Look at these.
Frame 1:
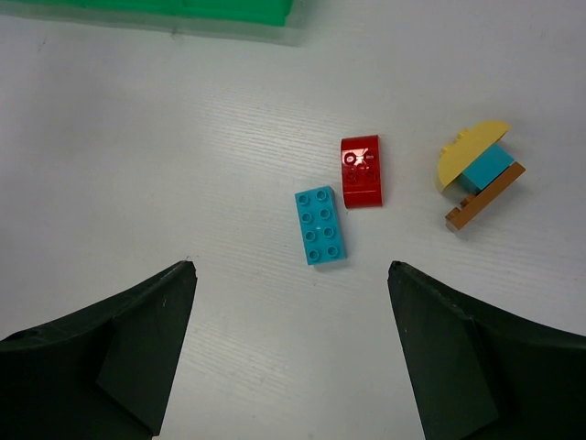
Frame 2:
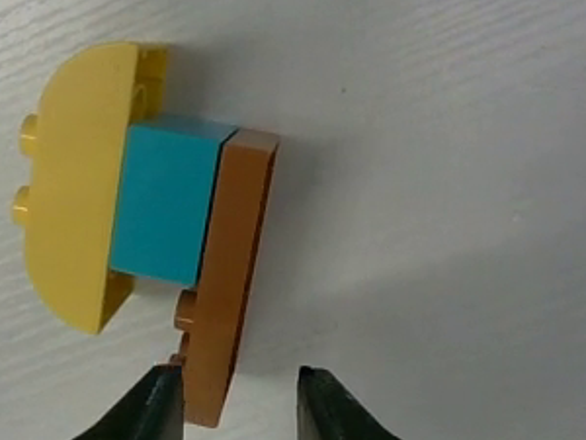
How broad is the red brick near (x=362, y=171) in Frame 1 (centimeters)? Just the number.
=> 3.1
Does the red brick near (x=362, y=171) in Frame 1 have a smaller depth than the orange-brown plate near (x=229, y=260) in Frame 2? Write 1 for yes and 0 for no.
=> 0
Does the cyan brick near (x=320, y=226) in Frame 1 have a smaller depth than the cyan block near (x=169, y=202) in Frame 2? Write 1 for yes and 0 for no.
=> 0
